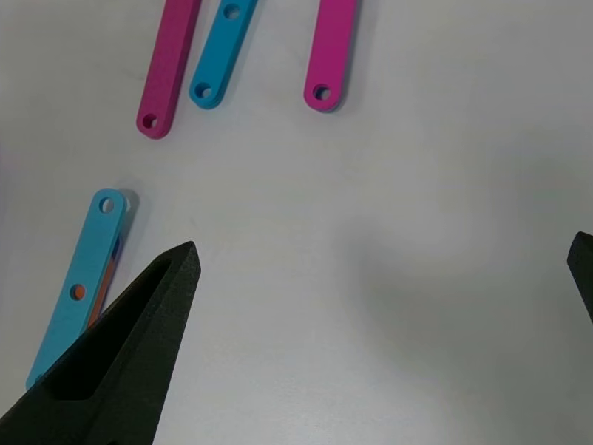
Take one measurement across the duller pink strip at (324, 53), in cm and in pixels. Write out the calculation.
Actual size: about 2.1 cm
Edges: (311, 51), (349, 57)
Size in pixels = sqrt((349 - 311)^2 + (57 - 51)^2) = 38 px
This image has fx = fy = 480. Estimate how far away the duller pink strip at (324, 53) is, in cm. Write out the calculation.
Depth = focal length * actual size / size in pixels = 480 * 2.1 / 38 = 26.5 cm
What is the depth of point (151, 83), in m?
0.275
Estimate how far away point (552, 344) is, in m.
0.232
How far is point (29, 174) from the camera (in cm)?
28.8
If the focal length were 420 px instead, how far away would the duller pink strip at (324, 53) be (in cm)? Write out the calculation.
Depth = focal length * actual size / size in pixels = 420 * 2.1 / 38 = 23.2 cm
